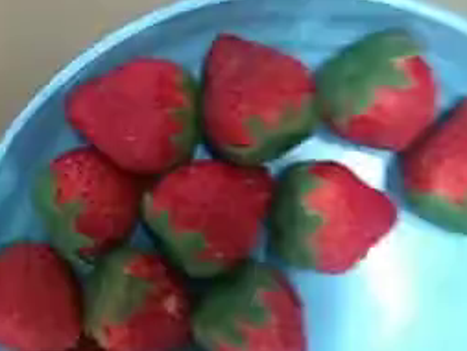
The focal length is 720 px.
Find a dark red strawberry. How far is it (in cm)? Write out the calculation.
Position in the image: (135, 113)
Edge pixels: (67, 115), (194, 115)
Apparent size = 194 - 67 = 127 px
Real size ≈ 3.6 cm
Depth = focal length × real size / apparent size = 720 × 3.6 / 127 = 20.4 cm
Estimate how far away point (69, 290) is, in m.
0.201
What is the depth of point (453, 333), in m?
0.214
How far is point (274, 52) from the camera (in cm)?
19.1
